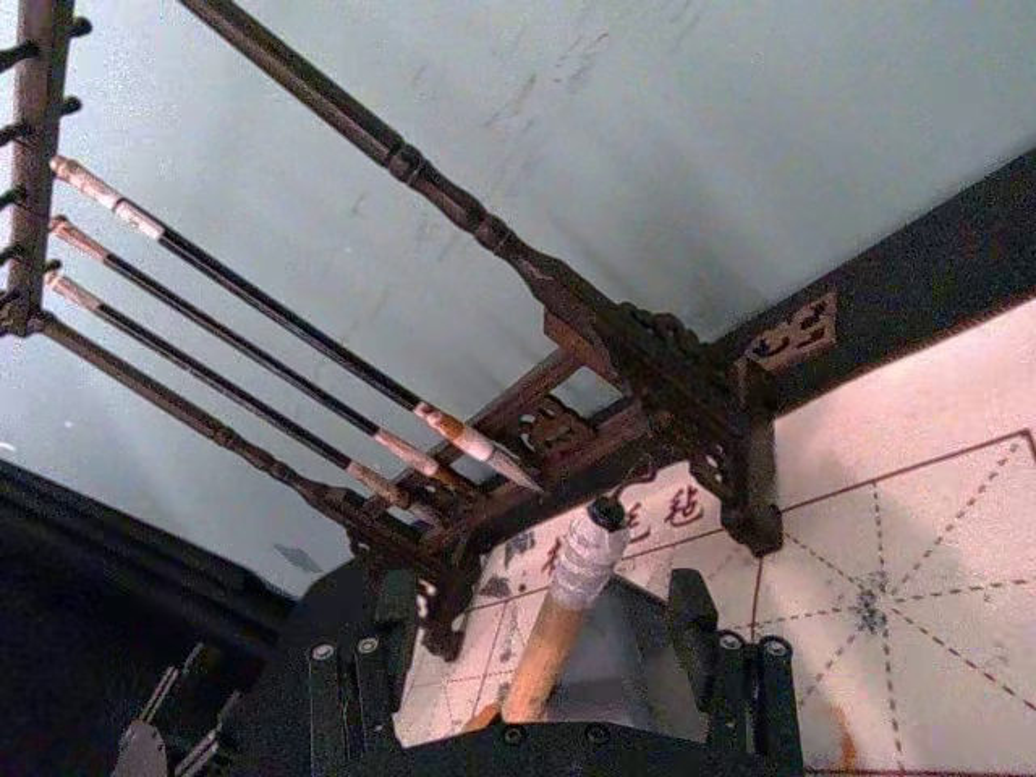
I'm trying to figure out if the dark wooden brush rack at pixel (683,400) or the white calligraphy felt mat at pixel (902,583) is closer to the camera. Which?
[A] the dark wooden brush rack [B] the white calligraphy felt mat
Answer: [B]
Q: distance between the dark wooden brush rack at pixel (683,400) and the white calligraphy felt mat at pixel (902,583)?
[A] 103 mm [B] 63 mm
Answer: [A]
